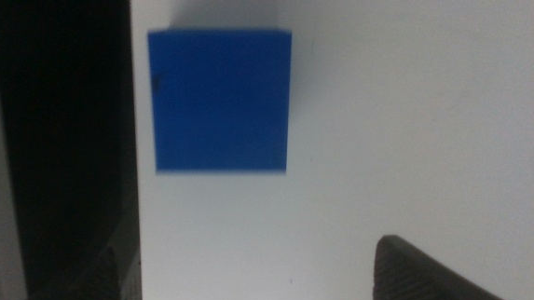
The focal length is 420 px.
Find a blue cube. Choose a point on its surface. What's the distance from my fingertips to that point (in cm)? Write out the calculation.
Where the fingertips would meet: at (249, 277), depth ~ 11.9 cm
Blue cube: at (220, 69), depth ~ 14.5 cm
Ahead = object depth - fingertip depth = 14.5 - 11.9 = 2.6 cm
Right of the fingertips ~ -0.9 cm
Down from the fingertips ~ -6.5 cm
Distance = sqrt(ahead**2 + right**2 + down**2) = sqrt(2.6**2 + (-0.9)**2 + (-6.5)**2) = 7.1 cm
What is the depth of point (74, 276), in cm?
9.9
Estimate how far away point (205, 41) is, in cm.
14.4
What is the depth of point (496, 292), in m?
0.243
